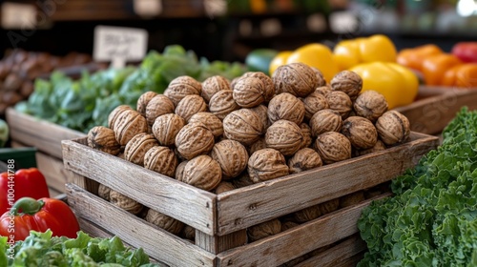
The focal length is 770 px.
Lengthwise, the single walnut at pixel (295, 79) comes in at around 4.8 cm.
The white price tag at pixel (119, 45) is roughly 9.3 cm across.
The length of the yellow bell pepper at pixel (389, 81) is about 9.0 cm.
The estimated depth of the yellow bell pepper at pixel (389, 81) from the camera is 101.2 cm.
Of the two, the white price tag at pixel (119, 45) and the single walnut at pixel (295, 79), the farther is the white price tag.
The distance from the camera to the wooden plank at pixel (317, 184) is 74.7 cm.
